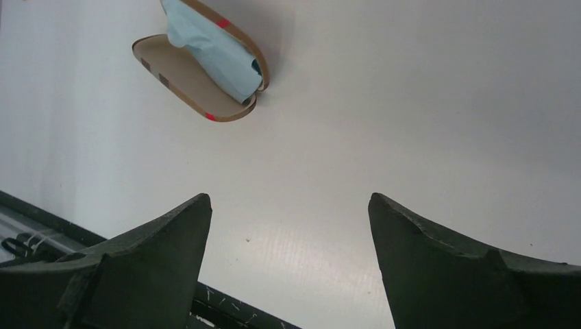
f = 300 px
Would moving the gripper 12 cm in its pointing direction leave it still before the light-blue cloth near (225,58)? yes
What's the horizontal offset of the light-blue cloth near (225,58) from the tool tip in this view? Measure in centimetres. 6.7 cm left
